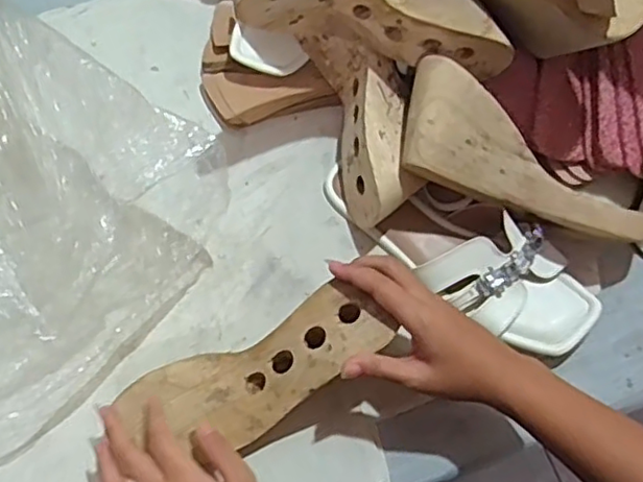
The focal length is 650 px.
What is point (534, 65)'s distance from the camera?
1.849ft

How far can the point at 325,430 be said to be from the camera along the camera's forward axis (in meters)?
0.51

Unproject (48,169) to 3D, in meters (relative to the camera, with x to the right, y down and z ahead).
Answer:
(-0.250, -0.066, 0.585)

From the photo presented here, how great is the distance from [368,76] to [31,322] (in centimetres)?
33.7

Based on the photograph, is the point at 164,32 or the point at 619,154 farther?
the point at 164,32

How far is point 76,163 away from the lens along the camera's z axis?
592 millimetres

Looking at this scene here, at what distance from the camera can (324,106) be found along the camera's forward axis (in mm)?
618

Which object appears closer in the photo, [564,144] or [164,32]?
[564,144]

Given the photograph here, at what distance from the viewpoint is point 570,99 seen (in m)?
0.57

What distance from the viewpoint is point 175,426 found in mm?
490

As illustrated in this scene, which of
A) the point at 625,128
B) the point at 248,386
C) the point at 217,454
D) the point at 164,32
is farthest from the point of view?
the point at 164,32

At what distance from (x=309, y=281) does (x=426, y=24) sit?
22.8cm

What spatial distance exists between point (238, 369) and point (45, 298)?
17.5cm

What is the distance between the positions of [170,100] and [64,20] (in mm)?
156

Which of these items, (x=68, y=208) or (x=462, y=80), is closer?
(x=462, y=80)

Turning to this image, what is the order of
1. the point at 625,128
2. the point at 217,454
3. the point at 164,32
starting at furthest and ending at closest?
the point at 164,32
the point at 625,128
the point at 217,454

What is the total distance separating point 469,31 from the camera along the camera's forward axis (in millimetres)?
506

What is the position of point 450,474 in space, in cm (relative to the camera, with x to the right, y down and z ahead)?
(9.6, 17.4, 50.8)

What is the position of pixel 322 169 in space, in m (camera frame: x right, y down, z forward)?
(0.000, -0.067, 0.600)

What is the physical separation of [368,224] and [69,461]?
0.979 ft

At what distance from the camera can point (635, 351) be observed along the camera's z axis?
54.7 cm

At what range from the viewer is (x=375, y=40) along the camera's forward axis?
0.54 m

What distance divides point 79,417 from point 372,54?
37.9 centimetres
